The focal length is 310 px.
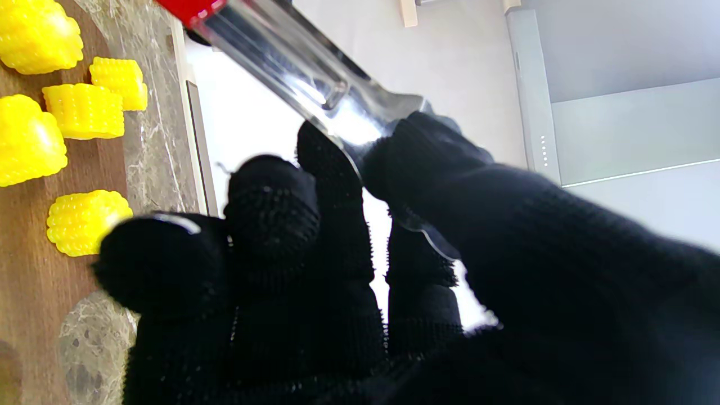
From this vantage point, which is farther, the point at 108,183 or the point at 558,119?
the point at 558,119

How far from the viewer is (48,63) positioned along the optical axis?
19.5cm

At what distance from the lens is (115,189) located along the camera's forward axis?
0.287 meters

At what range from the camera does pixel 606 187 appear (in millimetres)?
634

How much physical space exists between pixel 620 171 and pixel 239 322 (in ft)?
2.641

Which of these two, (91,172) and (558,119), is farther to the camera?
(558,119)

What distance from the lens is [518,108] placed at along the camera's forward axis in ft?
1.997

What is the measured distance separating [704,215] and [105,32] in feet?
3.572

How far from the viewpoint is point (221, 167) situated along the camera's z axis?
1.984 ft

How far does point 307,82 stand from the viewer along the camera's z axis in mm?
92

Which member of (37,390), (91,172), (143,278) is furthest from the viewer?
(91,172)

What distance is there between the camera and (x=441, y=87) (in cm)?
60.1

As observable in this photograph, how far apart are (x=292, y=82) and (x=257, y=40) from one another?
1.5cm

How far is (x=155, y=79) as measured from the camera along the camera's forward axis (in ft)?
1.406

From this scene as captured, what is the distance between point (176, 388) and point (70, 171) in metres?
0.248

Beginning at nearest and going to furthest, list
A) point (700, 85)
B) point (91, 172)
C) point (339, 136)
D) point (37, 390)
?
point (339, 136) < point (37, 390) < point (91, 172) < point (700, 85)

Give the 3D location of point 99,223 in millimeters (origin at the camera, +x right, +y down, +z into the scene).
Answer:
(-175, 15, 213)

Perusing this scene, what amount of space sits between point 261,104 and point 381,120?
0.560 m

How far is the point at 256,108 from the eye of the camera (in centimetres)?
60.0

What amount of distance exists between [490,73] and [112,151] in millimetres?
623

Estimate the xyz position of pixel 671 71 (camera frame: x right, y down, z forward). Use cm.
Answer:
(65.1, -26.2, 60.8)

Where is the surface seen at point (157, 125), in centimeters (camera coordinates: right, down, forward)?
(-26.2, -10.3, 41.7)

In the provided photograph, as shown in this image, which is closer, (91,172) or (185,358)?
(185,358)
